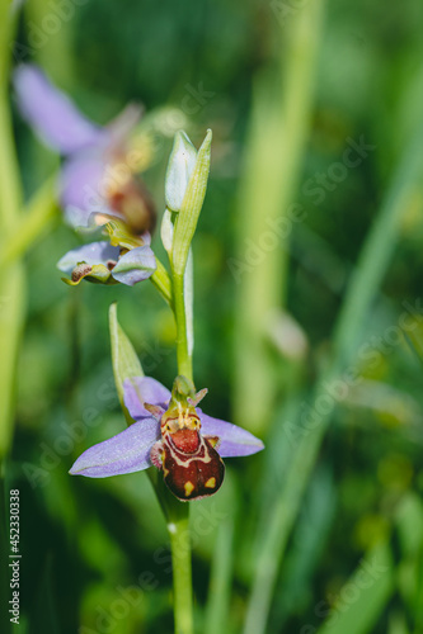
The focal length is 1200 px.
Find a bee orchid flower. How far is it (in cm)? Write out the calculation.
Position in the image: (169, 440)
Edge pixels: (80, 455), (263, 445)
Size in pixels = √((263 - 80)² + (455 - 445)²) = 183 px
True size ≈ 2.6 cm
Distance from the camera = focal length × true size / size in pixels = 1200 × 2.6 / 183 = 17.0 cm
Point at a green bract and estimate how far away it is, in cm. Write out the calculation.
Position in the image: (191, 208)
Edge pixels: (175, 274), (210, 129)
Size in pixels = √((210 - 175)² + (274 - 129)²) = 149 px
True size ≈ 2.0 cm
Distance from the camera = focal length × true size / size in pixels = 1200 × 2.0 / 149 = 16.1 cm
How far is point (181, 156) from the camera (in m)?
0.163
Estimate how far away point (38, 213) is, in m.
0.235
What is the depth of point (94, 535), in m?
0.240
